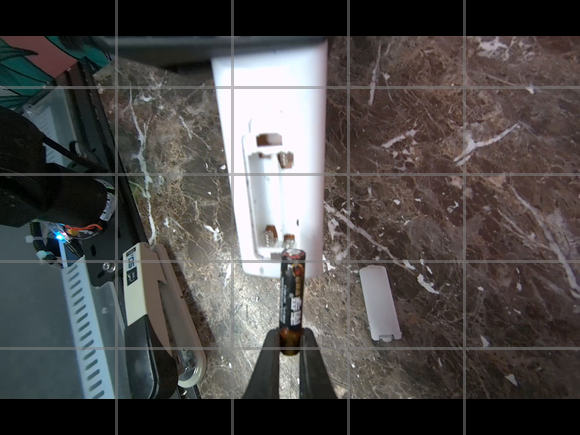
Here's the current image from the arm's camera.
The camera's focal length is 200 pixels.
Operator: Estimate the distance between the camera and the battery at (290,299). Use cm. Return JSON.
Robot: {"answer_cm": 8.4}
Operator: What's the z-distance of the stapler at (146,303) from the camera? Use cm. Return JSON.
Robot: {"answer_cm": 19.6}
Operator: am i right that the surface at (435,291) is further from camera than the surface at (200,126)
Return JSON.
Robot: {"answer": false}
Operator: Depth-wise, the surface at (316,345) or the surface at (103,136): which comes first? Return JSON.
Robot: {"answer": "surface at (316,345)"}
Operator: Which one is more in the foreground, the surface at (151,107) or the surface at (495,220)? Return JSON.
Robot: {"answer": "surface at (495,220)"}
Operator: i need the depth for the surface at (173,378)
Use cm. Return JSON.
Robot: {"answer_cm": 17.7}
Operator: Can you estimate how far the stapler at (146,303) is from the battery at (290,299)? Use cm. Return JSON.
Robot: {"answer_cm": 18.2}
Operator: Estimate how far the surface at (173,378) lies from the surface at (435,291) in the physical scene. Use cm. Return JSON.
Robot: {"answer_cm": 24.7}
